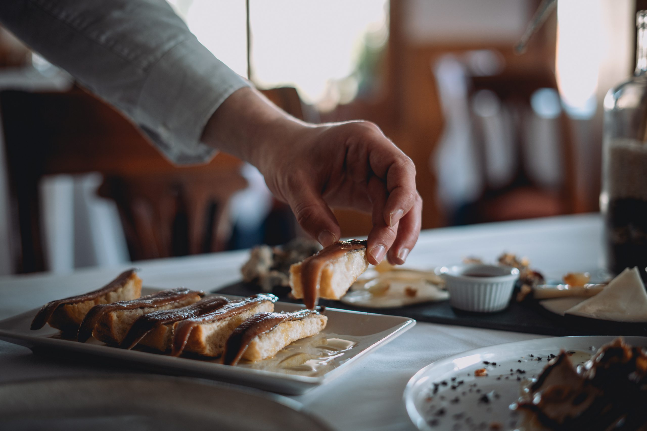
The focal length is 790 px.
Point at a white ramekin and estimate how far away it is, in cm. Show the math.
Pixel: (479, 286)
Edges: (445, 283), (513, 288)
Apparent size = sqrt((513 - 445)^2 + (288 - 283)^2) = 68 px
Physical size: about 6.0 cm
Distance from the camera = focal length * physical size / apparent size = 790 * 6.0 / 68 = 69.7 cm
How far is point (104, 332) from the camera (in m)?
0.585
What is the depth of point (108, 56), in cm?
78.5
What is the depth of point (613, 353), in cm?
50.5
